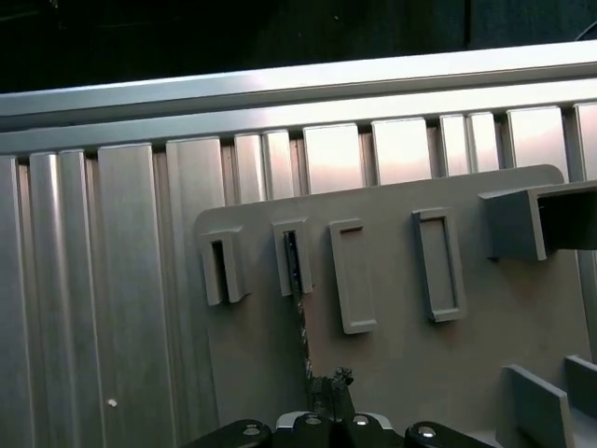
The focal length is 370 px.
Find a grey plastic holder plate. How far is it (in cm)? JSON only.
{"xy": [396, 265], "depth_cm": 20.3}
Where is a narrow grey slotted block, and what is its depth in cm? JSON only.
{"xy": [534, 221], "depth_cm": 16.6}
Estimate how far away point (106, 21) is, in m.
1.009
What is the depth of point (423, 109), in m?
0.211
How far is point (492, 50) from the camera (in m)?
0.212
